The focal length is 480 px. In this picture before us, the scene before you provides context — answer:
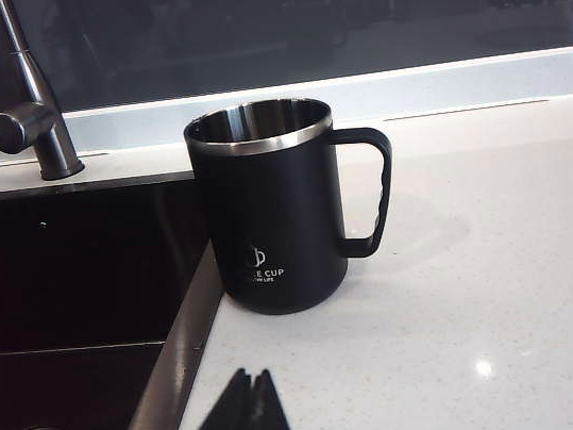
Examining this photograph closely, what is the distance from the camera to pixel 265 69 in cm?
59.2

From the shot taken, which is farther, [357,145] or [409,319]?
[357,145]

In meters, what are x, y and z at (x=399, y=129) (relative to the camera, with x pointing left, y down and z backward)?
(-0.129, -0.098, -0.547)

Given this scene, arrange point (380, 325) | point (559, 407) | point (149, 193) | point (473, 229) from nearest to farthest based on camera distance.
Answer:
point (559, 407), point (380, 325), point (473, 229), point (149, 193)

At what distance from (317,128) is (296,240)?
61 millimetres

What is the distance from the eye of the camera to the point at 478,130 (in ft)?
1.66

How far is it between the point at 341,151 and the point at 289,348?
11.41 inches

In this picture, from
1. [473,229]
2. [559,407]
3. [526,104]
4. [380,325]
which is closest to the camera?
[559,407]

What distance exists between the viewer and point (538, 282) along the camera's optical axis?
0.908 feet

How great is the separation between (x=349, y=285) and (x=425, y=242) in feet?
0.23

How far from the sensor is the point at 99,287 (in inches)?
19.26

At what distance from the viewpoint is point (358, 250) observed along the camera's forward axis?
0.29m

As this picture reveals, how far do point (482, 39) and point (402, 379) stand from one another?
0.47 metres

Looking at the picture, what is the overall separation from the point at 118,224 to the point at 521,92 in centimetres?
47.8

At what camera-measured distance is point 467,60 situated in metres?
0.57

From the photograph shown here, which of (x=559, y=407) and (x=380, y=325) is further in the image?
(x=380, y=325)

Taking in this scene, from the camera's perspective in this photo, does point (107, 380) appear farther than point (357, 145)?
No

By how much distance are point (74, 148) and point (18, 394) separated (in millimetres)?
421

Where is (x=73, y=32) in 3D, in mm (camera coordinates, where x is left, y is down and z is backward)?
(256, -220, -587)

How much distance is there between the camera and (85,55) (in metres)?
0.60

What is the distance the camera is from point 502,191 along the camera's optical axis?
0.38 m

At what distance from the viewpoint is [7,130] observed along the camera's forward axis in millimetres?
499

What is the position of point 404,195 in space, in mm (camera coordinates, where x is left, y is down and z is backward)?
(-99, -16, -401)
